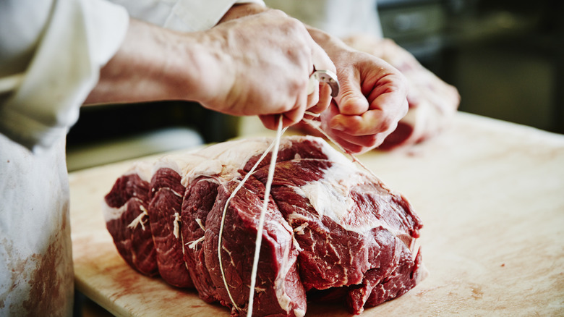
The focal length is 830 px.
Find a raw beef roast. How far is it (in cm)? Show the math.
Location: (298, 230)
Edges: (107, 208), (417, 250)
Apparent span = sqrt((417 - 107)^2 + (250 - 208)^2) = 313 px
Real span ≈ 27.0 cm
Distance from the camera = focal length * real span / apparent span = 830 * 27.0 / 313 = 71.6 cm
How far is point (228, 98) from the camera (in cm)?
59.3
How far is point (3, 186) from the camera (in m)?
0.668
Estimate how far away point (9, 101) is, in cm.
52.8
